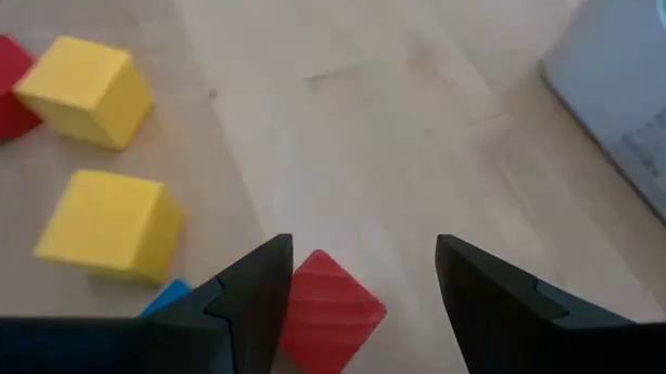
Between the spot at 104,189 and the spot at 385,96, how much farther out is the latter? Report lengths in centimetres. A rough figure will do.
7 centimeters behind.
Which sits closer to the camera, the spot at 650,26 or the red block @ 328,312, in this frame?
That would be the red block @ 328,312.
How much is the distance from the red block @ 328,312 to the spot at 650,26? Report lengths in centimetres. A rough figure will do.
About 17 centimeters apart.
